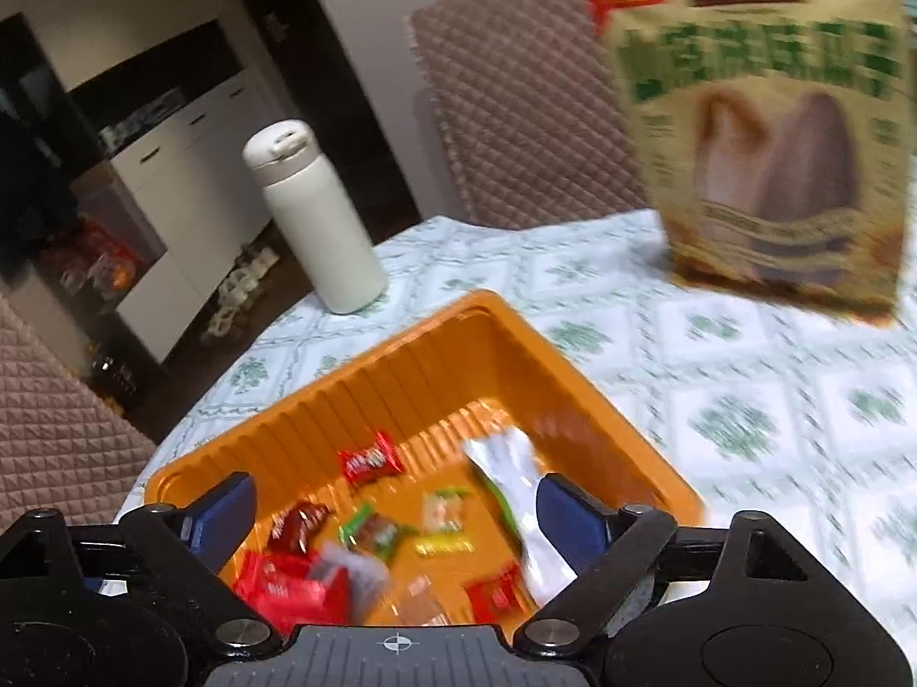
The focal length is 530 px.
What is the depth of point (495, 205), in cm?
107.0
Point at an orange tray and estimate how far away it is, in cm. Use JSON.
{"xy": [470, 371], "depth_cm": 34.4}
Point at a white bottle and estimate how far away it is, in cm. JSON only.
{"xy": [313, 212], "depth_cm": 43.9}
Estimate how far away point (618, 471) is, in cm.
22.2
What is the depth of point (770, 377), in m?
0.267
